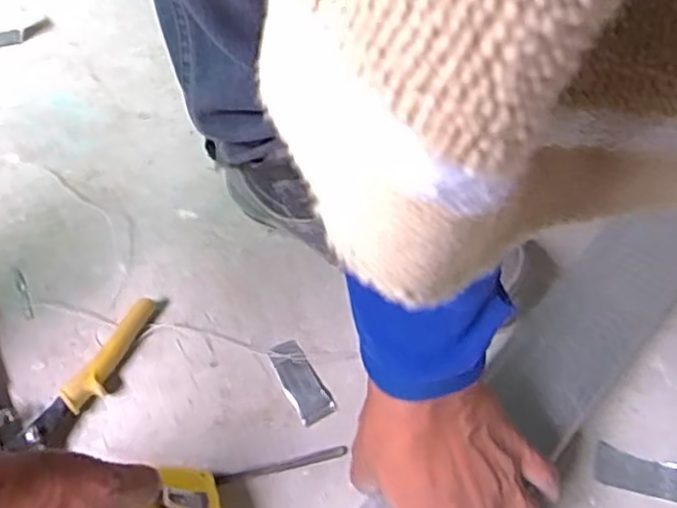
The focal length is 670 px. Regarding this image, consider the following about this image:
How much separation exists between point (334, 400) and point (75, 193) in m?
0.33

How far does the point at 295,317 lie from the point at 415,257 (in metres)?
0.51

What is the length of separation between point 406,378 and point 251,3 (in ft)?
0.80

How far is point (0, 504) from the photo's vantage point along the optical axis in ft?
1.05

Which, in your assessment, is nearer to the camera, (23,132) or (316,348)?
(316,348)

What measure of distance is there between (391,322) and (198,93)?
0.27 metres

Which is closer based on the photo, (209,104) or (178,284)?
(209,104)

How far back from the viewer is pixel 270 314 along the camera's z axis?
576 millimetres

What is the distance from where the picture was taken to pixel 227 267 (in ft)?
1.99

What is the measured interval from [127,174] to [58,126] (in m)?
0.11

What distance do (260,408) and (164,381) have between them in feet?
0.27

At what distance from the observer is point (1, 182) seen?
671 millimetres

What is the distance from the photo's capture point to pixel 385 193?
6.5 centimetres

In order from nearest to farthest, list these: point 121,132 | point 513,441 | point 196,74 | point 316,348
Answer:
point 513,441, point 196,74, point 316,348, point 121,132

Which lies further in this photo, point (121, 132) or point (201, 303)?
point (121, 132)

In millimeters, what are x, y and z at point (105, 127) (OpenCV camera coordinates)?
(-243, -133, 709)

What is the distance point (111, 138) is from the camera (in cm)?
69.7

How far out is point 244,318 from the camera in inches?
22.58

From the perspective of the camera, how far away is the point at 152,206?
64.7 centimetres

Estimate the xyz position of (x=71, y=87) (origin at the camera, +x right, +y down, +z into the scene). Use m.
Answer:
(-0.297, -0.185, 0.753)

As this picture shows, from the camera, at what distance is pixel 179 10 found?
1.484 ft

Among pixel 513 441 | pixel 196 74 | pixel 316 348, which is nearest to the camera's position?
pixel 513 441

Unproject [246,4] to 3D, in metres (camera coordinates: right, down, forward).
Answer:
(-0.055, -0.150, 0.407)
